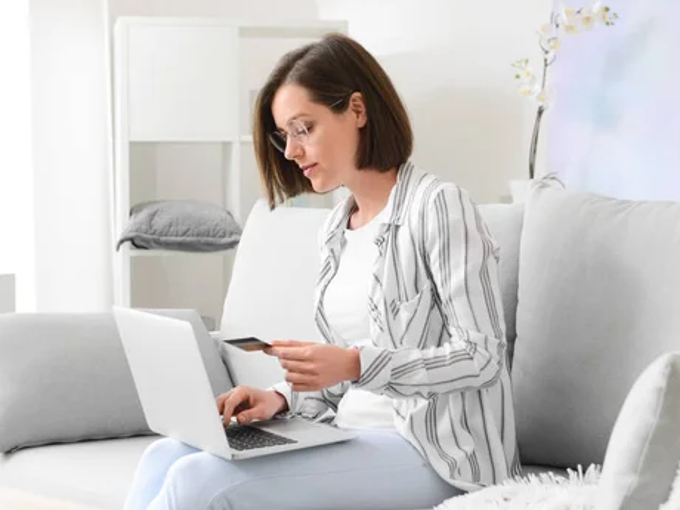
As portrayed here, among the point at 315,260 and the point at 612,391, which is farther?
the point at 315,260

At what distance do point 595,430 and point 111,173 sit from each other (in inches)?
97.5

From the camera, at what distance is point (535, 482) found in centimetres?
164

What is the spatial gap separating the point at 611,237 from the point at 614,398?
0.26 metres

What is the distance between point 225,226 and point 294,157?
5.99ft

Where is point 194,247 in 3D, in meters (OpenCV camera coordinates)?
(-0.44, -0.02, 3.83)

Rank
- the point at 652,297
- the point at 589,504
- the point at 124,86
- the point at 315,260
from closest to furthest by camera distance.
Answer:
1. the point at 589,504
2. the point at 652,297
3. the point at 315,260
4. the point at 124,86

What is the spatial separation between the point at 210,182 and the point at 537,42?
1213mm

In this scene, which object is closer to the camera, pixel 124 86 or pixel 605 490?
pixel 605 490

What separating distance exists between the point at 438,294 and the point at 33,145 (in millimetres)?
2416

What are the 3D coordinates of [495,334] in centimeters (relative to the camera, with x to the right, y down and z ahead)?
(23, 12, 185)

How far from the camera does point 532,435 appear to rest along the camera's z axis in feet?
6.76

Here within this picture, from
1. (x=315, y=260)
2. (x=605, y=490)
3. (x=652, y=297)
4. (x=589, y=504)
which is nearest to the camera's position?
(x=605, y=490)

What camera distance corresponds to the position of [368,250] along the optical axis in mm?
2010

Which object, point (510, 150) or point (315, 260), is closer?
point (315, 260)

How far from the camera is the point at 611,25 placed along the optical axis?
12.3ft

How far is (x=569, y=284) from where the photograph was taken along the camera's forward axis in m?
2.01

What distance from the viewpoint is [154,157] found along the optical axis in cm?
432

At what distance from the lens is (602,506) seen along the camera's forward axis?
125cm

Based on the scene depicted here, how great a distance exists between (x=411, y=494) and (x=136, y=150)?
259 cm

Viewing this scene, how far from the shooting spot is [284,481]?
5.89ft

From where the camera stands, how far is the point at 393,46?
14.3ft

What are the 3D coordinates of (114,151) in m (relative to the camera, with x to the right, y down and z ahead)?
(-0.73, -0.33, 4.06)
